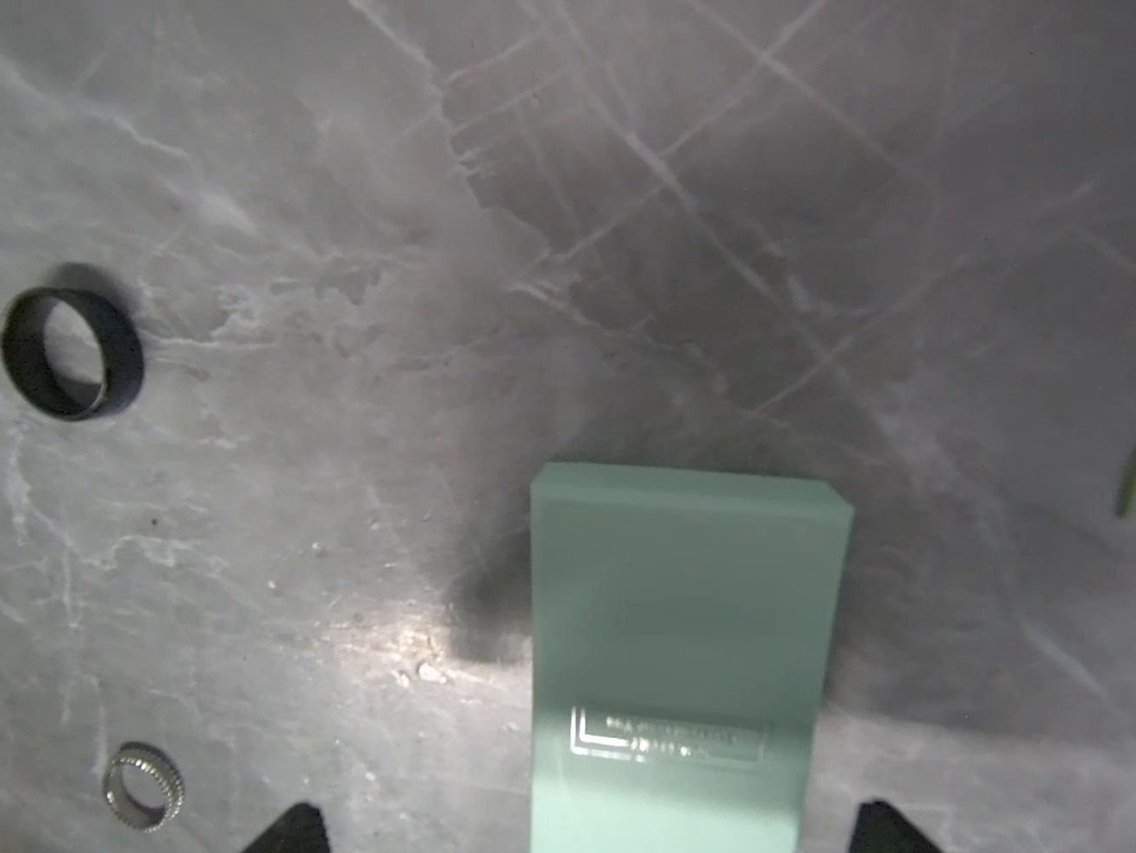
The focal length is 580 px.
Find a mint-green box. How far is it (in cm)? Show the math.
Pixel: (681, 566)
Endpoints: (534, 670), (817, 710)
Size in the image = sqrt((817 - 534)**2 + (710 - 670)**2) = 286 px
True size ~ 4.8 cm
Depth = focal length * true size / size in the image = 580 * 4.8 / 286 = 9.7 cm
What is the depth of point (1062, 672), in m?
0.107
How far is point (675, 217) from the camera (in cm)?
9.6
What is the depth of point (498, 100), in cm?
9.5
